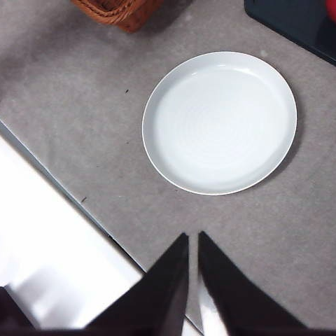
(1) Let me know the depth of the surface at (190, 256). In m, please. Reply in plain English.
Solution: From the lens, the surface at (190, 256) is about 0.357 meters away.
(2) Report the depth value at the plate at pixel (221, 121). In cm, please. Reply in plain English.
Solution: In this image, the depth of the plate at pixel (221, 121) is roughly 38.9 centimeters.
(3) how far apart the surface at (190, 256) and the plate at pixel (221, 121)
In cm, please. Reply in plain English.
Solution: Between the surface at (190, 256) and the plate at pixel (221, 121), the distance is 16.7 centimeters.
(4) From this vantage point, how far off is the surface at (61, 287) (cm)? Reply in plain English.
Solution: Looking through the camera, the surface at (61, 287) is about 39.0 centimeters away.
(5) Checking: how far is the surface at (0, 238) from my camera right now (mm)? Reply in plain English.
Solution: The estimated depth of the surface at (0, 238) from the camera is 434 millimeters.
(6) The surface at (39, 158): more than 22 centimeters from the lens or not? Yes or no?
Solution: Yes.
